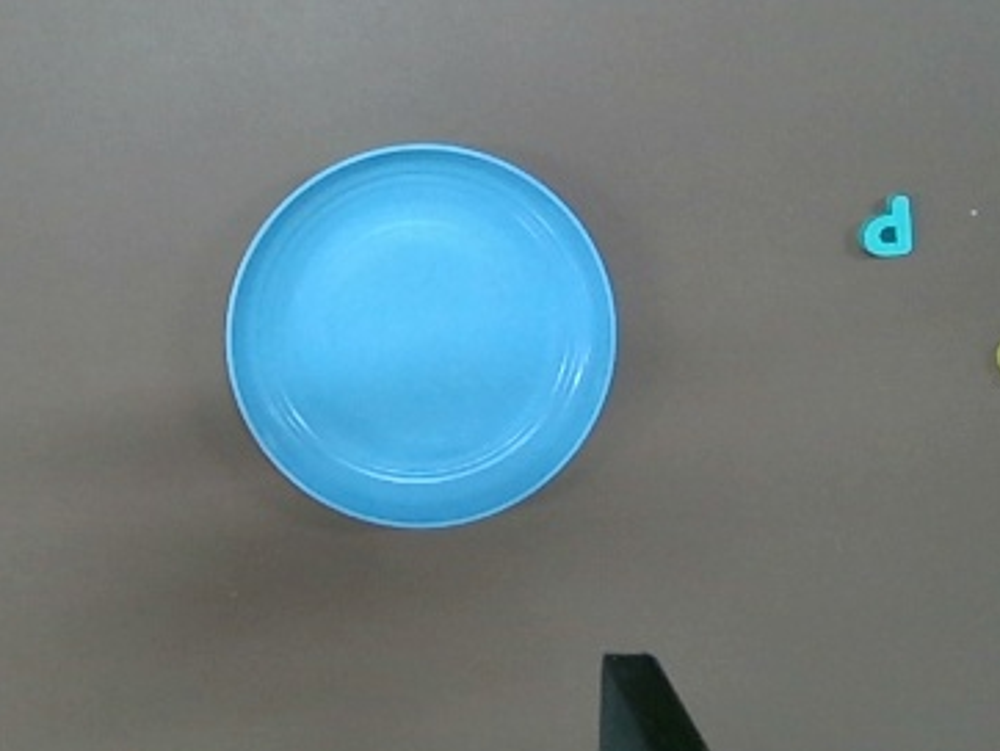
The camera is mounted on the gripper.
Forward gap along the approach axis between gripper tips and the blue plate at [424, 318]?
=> The blue plate at [424, 318] is 39.8 cm ahead.
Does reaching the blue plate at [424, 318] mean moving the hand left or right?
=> Right!
